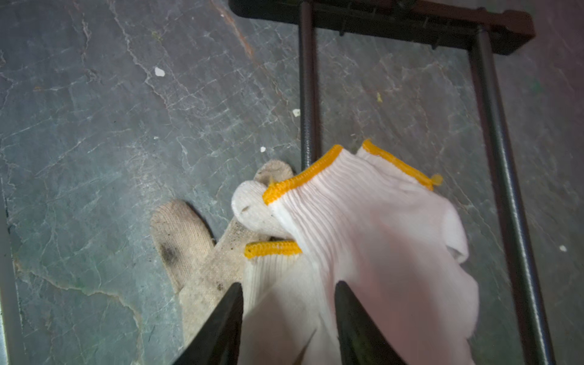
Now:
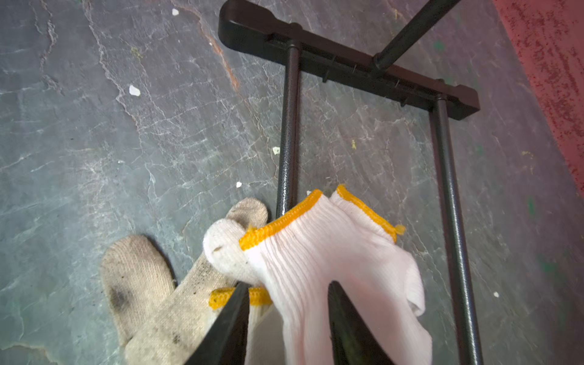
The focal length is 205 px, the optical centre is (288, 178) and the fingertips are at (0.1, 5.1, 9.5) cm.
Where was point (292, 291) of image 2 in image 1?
[319, 239]
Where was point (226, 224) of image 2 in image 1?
[250, 186]
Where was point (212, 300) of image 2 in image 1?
[247, 250]
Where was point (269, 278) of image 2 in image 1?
[294, 227]
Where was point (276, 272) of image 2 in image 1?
[301, 222]
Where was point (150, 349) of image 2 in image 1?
[199, 295]
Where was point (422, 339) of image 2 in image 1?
[465, 283]
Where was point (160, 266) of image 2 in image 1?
[199, 226]
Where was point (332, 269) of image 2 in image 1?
[359, 217]
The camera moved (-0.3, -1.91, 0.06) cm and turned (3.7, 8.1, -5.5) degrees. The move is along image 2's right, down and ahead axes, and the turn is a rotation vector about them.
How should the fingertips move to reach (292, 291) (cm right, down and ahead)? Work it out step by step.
Same point in image 1: (319, 239)
Lens distortion: small, but non-square pixels can throw off triangulation
Estimated depth ≈ 10.9 cm
Right of the camera ≈ 0.2 cm
Down from the camera ≈ 5.6 cm
From the fingertips = (right, down, depth) - fingertips = (0.2, 5.6, 10.9) - (0.1, 5.1, 9.5) = (0.1, 0.5, 1.4) cm
Between the fingers? maybe
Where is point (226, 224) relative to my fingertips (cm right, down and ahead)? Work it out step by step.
Same point in image 1: (250, 186)
Lens distortion: small
Corrected for the turn = (250, 186) rotated by (-3.7, -8.1, 5.5) degrees = (218, 195)
Shift in y = 195 - 224 = -29 px
Pixels from centre = 195 - 178 = 17 px
Depth = (focal length * move down - pixels from centre * move ahead) / shift = (205 * (-1.91) - 17 * 0.06) / (-29) = (-391.55 - 1.02) / (-29) = -392.57 / (-29) = 13.5 cm
Right of the camera ≈ -4.1 cm
Down from the camera ≈ 2.9 cm
From the fingertips = (right, down, depth) - fingertips = (-4.1, 2.9, 13.5) - (0.1, 5.1, 9.5) = (-4.2, -2.2, 4.0) cm
Between the fingers? no
